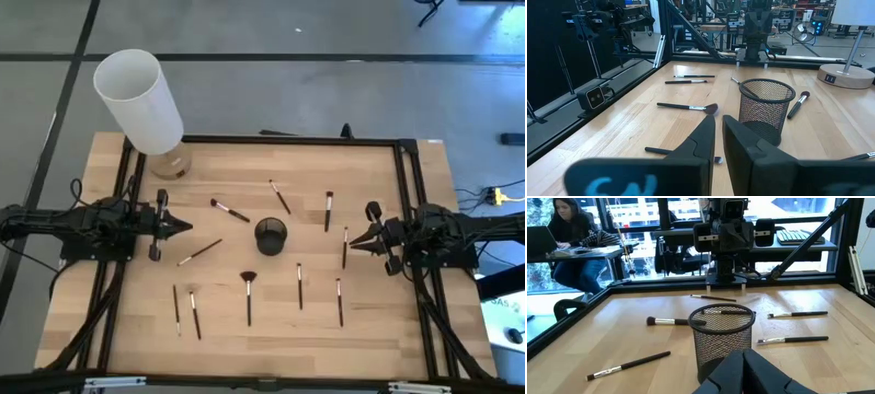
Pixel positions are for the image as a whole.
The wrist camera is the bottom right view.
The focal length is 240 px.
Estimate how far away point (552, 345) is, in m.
0.478
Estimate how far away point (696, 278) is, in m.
0.822
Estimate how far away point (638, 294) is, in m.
0.758
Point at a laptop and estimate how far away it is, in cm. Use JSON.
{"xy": [528, 239], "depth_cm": 205.2}
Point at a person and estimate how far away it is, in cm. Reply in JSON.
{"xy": [570, 230], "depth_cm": 262.2}
